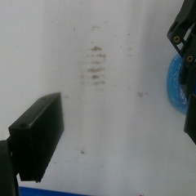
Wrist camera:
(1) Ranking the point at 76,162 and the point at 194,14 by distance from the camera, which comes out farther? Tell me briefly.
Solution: It's the point at 76,162.
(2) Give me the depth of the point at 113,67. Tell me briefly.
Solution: Somewhere near 287mm.
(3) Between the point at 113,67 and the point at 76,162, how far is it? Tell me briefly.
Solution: Estimated: 181mm.
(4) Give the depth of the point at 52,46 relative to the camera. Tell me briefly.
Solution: Around 297mm.
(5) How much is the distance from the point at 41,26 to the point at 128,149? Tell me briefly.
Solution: Estimated: 253mm.
